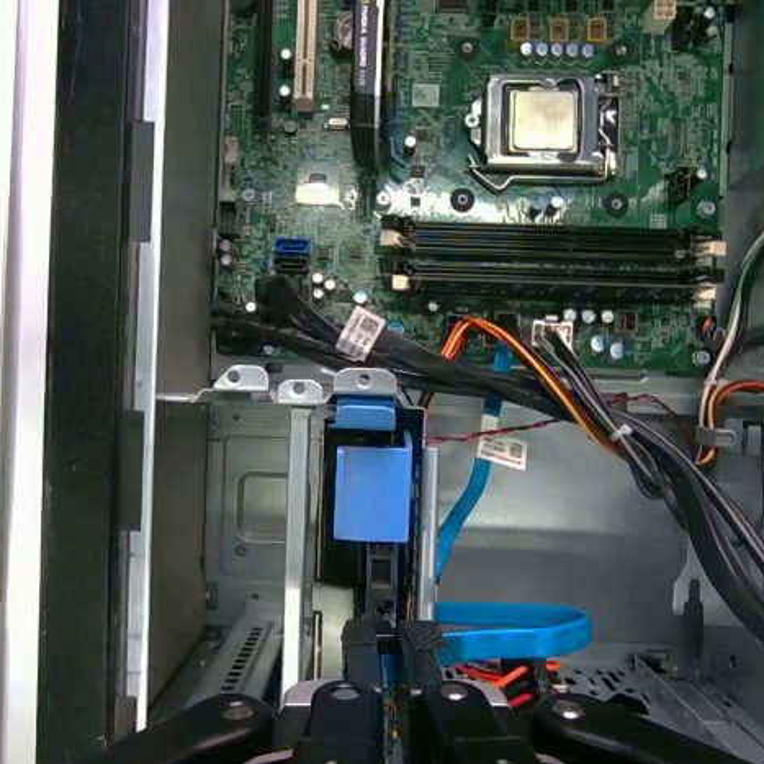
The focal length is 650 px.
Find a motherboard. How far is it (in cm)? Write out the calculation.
Location: (504, 162)
Edges: (222, 173), (719, 187)
Size in the image = sqrt((719 - 222)**2 + (187 - 173)**2) = 497 px
Actual size ~ 24.7 cm
Distance = focal length * actual size / size in the image = 650 * 24.7 / 497 = 32.3 cm
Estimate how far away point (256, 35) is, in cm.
31.8
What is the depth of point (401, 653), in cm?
14.5
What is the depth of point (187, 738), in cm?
9.8
